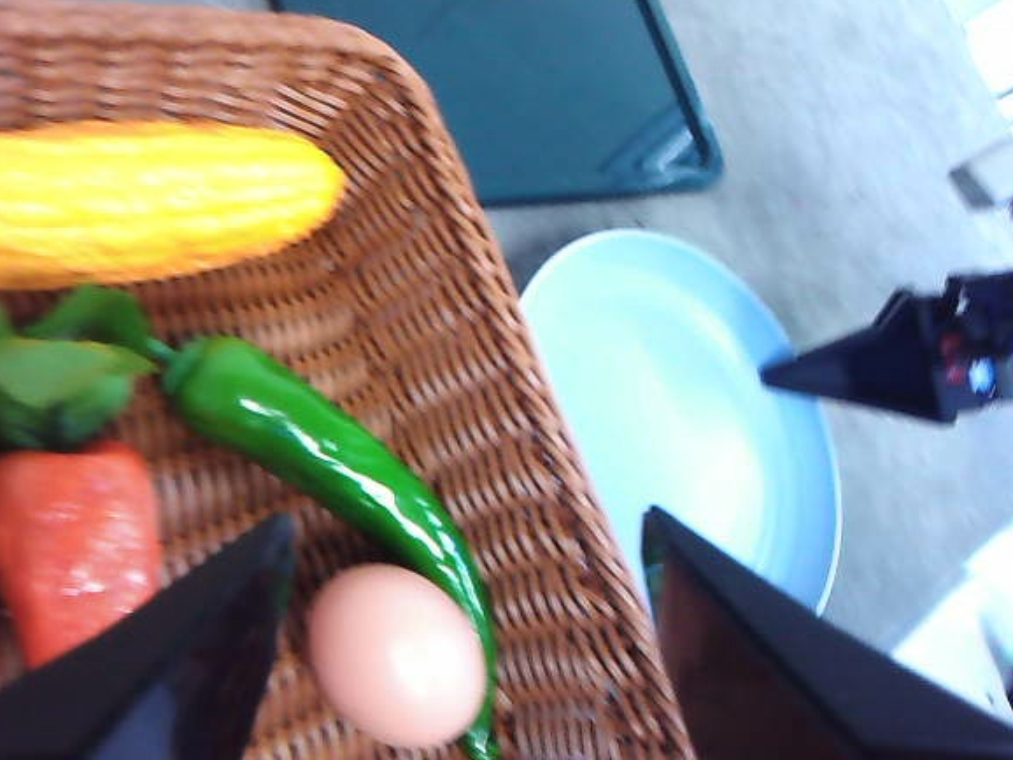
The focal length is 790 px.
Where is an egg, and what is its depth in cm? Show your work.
Pixel: (398, 652)
Edge pixels: (323, 585), (465, 728)
Size in pixels = sqrt((465 - 323)^2 + (728 - 585)^2) = 202 px
Actual size: about 5.9 cm
Distance = focal length * actual size / size in pixels = 790 * 5.9 / 202 = 23.1 cm
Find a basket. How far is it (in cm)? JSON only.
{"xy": [474, 359], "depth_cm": 27.8}
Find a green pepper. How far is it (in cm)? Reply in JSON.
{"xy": [335, 464], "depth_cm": 24.3}
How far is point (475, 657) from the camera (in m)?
0.241
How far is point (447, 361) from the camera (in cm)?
28.4
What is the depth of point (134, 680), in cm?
7.9
